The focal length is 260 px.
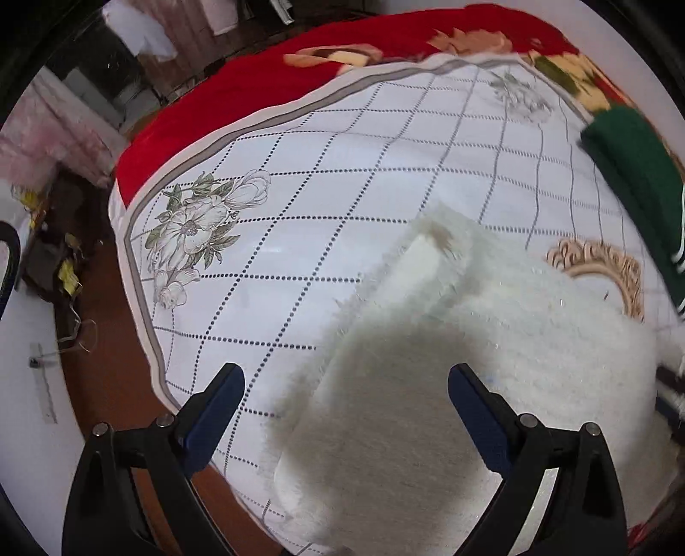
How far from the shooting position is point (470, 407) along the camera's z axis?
0.275 ft

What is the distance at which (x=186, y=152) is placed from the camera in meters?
0.277

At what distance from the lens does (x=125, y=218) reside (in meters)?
0.272

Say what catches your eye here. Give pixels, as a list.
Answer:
- diamond-checked bed cover [342,205]

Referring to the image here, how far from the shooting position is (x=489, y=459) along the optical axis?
6.6 centimetres
